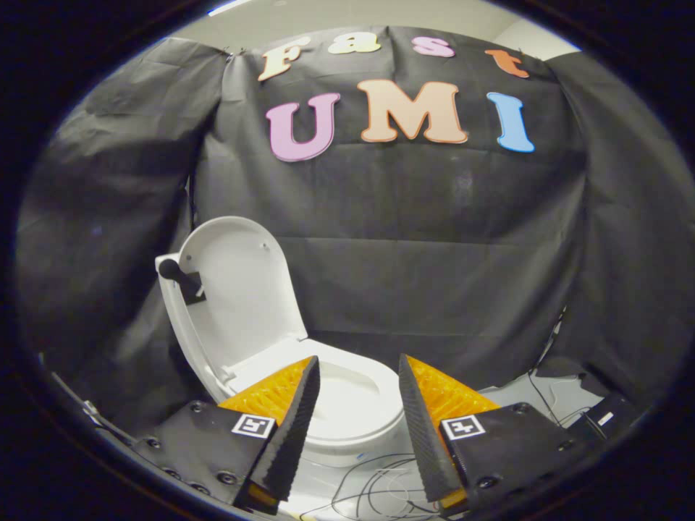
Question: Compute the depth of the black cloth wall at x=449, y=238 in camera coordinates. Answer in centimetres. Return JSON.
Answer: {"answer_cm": 69.6}

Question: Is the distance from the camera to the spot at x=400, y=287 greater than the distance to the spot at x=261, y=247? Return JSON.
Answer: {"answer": true}

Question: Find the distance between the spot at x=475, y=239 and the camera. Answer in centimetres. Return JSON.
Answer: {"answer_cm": 67.5}

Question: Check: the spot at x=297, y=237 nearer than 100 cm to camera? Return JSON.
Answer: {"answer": true}

